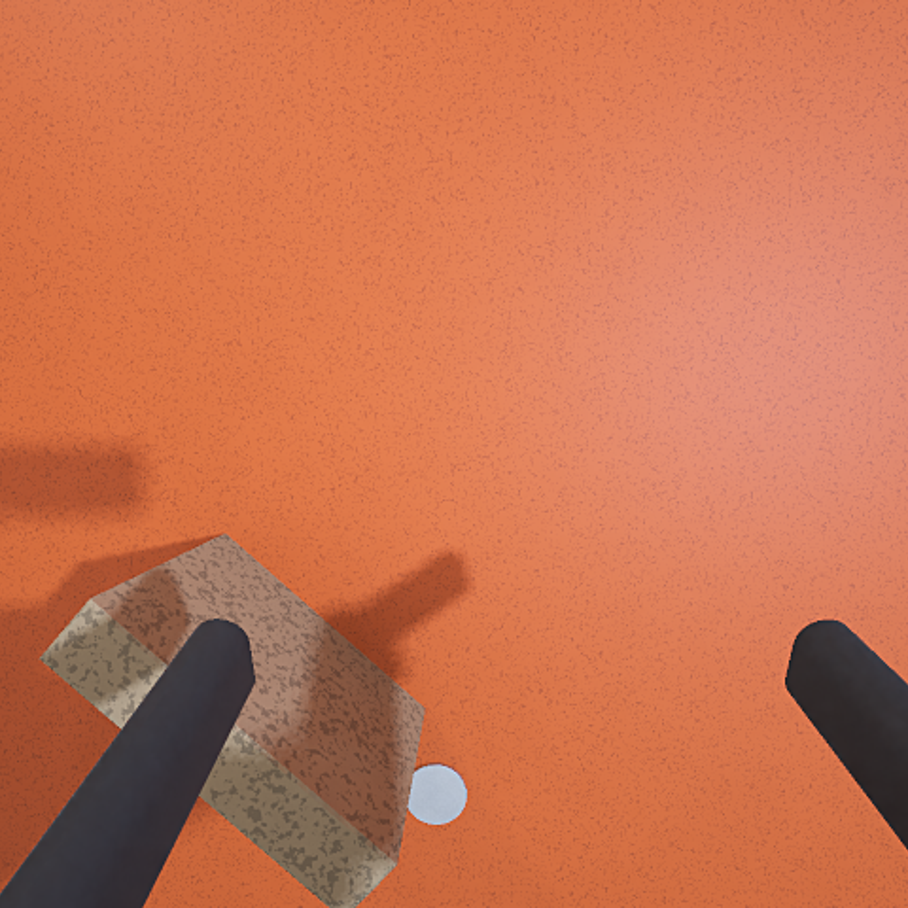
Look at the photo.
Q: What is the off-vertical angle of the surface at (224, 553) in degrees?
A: around 0°
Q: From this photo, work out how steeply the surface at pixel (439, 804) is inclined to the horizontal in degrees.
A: around 0°
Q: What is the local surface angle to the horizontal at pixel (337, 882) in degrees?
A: around 0°
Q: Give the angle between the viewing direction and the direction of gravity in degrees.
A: around 5°
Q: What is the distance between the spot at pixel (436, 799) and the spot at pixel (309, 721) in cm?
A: around 9.1 centimetres
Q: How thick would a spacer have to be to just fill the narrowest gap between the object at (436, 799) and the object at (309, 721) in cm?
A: around 1.4 centimetres
